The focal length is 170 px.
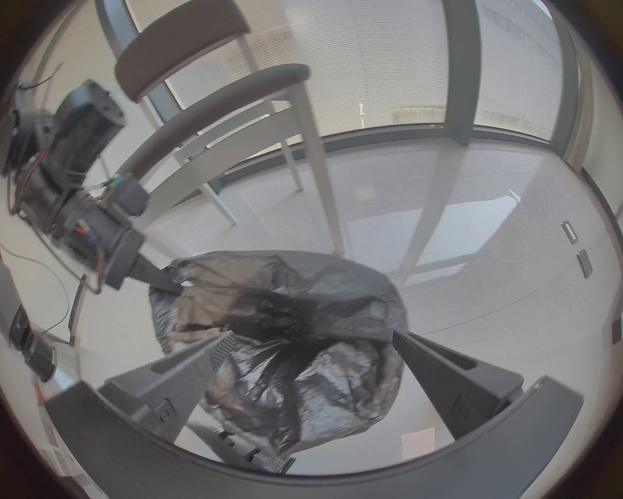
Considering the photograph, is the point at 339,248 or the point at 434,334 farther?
the point at 339,248

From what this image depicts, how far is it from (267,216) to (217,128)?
14.69 inches

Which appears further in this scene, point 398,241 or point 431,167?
point 431,167

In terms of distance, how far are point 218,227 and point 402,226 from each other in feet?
2.526

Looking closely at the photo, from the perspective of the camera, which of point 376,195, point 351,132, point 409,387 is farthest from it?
point 351,132

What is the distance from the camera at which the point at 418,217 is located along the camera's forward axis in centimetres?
48.8

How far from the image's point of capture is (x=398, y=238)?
0.471m

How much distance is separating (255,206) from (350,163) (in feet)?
1.595

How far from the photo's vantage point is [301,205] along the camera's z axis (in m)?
0.653

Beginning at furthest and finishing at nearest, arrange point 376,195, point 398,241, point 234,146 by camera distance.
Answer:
point 376,195 → point 398,241 → point 234,146

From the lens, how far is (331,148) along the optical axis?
31.73 inches

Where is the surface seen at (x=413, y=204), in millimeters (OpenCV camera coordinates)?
(360, -158, 521)

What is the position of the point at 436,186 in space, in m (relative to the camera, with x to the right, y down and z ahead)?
(0.488, -0.245, 0.537)

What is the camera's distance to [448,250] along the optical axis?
40.3 centimetres

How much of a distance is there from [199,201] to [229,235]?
0.520 metres

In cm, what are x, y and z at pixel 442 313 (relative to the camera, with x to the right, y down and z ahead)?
(32.2, 15.7, 32.9)

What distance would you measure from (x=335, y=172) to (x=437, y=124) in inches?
28.82

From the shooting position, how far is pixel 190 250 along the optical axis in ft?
2.328

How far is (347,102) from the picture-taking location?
675 mm

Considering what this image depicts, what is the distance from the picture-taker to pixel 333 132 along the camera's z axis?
814mm

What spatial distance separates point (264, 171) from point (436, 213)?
34.23 inches

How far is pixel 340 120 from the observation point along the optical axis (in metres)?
0.760

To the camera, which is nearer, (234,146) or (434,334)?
(234,146)
